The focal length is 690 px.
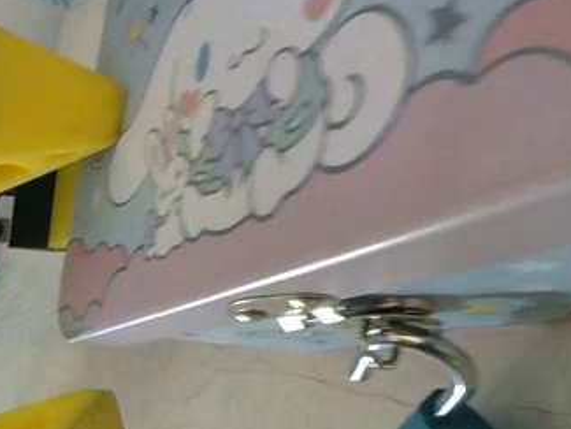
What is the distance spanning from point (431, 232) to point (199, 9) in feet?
0.280

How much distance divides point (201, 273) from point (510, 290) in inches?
1.88

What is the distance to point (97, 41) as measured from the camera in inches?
21.02

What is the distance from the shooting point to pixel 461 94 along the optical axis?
0.224ft

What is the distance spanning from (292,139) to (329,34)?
15 mm

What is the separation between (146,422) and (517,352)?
198mm

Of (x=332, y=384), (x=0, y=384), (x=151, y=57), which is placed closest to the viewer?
(x=151, y=57)

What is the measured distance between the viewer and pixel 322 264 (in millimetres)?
84

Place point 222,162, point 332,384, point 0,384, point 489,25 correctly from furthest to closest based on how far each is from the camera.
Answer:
1. point 0,384
2. point 332,384
3. point 222,162
4. point 489,25

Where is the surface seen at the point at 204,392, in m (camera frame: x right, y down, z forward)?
(-0.029, 0.066, 0.265)

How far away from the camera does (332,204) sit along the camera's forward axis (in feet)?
0.276

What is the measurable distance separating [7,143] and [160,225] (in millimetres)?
47

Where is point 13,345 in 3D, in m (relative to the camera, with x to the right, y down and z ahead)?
(-0.201, 0.096, 0.541)

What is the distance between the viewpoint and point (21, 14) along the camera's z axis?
0.697 m

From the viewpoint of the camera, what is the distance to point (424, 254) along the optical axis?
0.076 meters

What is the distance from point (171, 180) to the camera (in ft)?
0.428

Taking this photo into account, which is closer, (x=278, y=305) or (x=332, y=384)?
(x=278, y=305)

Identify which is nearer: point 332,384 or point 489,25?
point 489,25

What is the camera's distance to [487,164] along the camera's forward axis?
64mm

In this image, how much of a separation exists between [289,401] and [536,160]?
17.1 cm

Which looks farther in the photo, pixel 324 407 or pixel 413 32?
pixel 324 407

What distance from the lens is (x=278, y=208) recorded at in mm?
95

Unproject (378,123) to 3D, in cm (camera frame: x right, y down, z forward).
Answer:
(1.1, -1.1, 7.9)
